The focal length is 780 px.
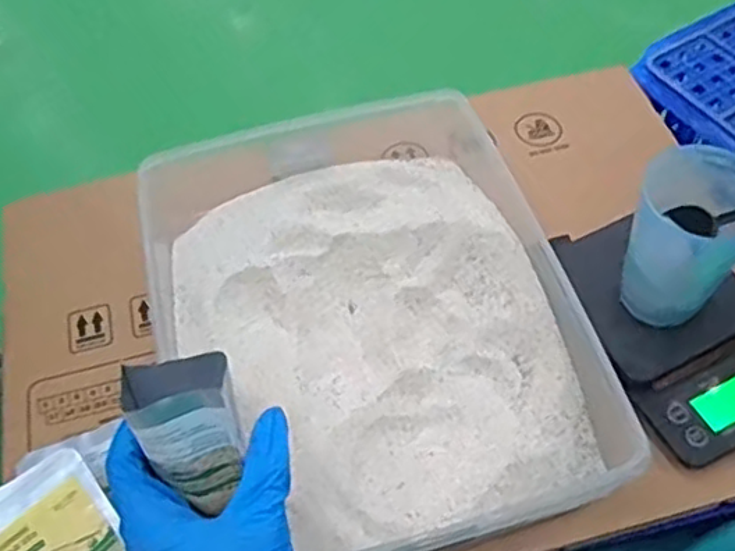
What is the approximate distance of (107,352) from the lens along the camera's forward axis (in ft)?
2.03

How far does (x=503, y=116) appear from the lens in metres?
0.75

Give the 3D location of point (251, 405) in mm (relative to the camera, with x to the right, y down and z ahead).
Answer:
(-78, 87, 521)

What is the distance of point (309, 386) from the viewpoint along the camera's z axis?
1.801ft

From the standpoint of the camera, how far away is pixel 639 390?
0.56 metres

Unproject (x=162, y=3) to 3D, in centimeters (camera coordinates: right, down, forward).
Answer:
(-42.7, -56.6, 163.9)

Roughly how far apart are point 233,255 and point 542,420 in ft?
0.88

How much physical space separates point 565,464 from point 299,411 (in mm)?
182

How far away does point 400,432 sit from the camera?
536mm

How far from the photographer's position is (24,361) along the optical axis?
0.62 m

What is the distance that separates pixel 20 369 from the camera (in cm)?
62.0

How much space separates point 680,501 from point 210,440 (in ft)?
1.15

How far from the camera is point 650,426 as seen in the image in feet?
1.81

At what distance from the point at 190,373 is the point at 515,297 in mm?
312

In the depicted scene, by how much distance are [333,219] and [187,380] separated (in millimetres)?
343

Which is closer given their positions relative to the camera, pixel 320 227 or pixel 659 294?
pixel 659 294

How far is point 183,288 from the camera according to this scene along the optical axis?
0.62 m

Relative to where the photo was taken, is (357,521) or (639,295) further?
(639,295)

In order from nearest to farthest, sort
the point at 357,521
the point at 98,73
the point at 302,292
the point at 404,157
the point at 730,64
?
1. the point at 357,521
2. the point at 302,292
3. the point at 404,157
4. the point at 730,64
5. the point at 98,73

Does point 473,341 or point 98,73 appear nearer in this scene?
point 473,341

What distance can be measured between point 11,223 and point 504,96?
1.557 ft

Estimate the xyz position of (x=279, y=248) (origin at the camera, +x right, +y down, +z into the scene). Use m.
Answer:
(-0.070, -0.022, 0.624)

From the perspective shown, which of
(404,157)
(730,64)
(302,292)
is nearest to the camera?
(302,292)
